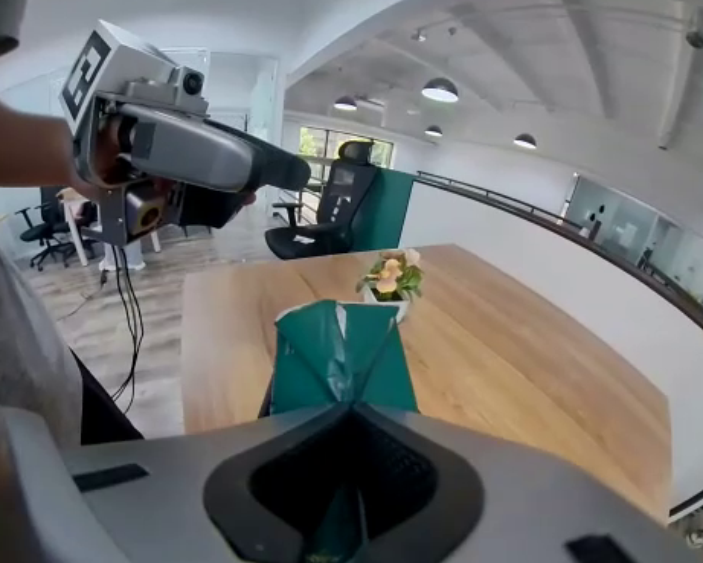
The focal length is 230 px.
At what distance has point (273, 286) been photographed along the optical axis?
50.6cm

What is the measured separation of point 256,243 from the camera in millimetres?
2675

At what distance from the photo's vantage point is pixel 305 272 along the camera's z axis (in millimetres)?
576

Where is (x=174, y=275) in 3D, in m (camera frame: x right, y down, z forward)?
(-1.633, -0.068, 1.834)

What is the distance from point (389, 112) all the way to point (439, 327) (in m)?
6.133

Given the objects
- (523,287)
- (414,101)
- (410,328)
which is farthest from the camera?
(414,101)

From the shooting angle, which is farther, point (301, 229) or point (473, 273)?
point (301, 229)

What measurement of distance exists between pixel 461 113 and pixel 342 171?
560.8cm

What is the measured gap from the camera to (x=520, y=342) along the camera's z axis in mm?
450

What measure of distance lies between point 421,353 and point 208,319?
1.305 ft

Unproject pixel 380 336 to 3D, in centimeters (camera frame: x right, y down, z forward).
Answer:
(1.7, 3.2, 13.2)

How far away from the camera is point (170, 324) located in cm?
133.3

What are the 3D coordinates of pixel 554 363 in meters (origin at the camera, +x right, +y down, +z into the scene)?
(0.459, 0.183, 0.397)

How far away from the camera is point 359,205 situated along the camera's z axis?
150.6 centimetres

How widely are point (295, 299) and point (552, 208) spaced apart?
6529 millimetres

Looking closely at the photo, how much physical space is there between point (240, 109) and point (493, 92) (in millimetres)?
5343

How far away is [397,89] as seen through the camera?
449.4 cm

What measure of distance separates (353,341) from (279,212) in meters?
3.966

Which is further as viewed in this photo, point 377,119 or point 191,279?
point 377,119

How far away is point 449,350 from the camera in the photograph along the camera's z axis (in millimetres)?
407

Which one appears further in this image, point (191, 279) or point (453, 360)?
point (191, 279)

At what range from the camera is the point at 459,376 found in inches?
13.92

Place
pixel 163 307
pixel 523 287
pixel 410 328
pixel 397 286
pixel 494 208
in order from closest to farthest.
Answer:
pixel 397 286, pixel 410 328, pixel 523 287, pixel 494 208, pixel 163 307
